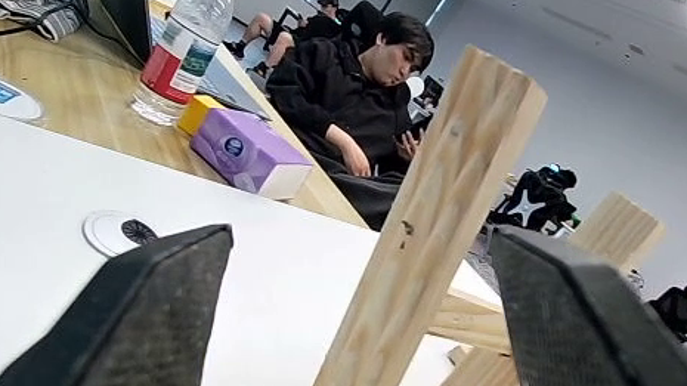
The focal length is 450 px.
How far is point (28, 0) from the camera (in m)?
0.59
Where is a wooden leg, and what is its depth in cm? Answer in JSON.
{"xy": [491, 108], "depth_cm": 15.7}
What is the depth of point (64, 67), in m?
0.54
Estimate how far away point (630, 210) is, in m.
0.25
